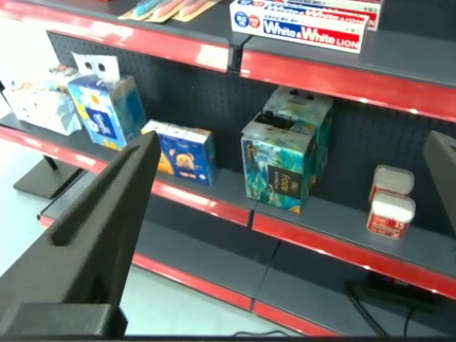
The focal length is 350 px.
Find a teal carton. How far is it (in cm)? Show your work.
Position in the image: (107, 102)
Edge pixels: (82, 119), (140, 100)
Apparent size = √((140 - 82)² + (119 - 100)²) = 61 px
Actual size ≈ 14.5 cm
Distance from the camera = focal length × actual size / apparent size = 350 × 14.5 / 61 = 83.2 cm
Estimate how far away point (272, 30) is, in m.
0.524
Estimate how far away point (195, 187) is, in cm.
80.5
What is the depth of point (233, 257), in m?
1.035
